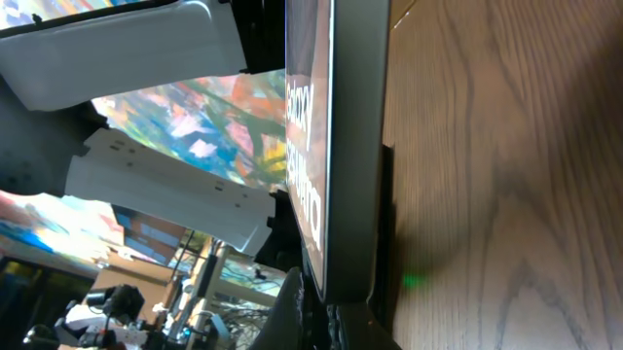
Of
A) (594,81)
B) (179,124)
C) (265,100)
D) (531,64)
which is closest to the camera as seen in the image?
(594,81)

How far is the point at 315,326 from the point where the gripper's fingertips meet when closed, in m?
0.030

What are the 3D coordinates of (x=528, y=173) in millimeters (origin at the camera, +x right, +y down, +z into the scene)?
(198, 0, 283)

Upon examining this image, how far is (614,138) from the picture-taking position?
233mm

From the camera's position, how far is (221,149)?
4.269 ft

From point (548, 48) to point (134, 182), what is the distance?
428 millimetres

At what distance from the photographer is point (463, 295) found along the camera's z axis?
0.293m

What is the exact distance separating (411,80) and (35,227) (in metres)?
3.391

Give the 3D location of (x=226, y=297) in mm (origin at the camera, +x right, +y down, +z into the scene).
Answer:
(-440, 666, 1681)

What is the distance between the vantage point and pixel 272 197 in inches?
14.58

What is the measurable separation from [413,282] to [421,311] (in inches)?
1.36

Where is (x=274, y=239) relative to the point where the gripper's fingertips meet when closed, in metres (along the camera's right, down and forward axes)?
(-0.036, 0.036, 0.245)

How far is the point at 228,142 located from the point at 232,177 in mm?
239

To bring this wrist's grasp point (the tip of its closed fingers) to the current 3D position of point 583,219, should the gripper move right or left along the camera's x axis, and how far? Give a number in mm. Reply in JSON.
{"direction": "right", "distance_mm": 203}

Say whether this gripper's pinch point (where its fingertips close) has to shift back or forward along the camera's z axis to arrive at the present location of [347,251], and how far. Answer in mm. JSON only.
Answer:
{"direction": "back", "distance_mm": 38}

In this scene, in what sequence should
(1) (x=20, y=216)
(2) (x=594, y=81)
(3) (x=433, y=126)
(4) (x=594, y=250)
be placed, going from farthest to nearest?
(1) (x=20, y=216), (3) (x=433, y=126), (2) (x=594, y=81), (4) (x=594, y=250)

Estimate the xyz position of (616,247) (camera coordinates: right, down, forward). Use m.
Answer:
(0.203, 0.049, 0.207)

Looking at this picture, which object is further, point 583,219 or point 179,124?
point 179,124

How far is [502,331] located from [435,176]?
0.621 feet

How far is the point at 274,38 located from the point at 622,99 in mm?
268

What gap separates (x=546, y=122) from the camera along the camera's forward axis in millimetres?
287

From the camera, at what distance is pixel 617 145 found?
0.754ft

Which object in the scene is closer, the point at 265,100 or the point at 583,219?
the point at 583,219

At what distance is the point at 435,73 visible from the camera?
0.486 metres

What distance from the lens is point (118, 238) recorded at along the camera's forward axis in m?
2.444

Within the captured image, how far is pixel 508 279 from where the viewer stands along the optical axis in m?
0.261

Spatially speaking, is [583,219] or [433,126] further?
[433,126]
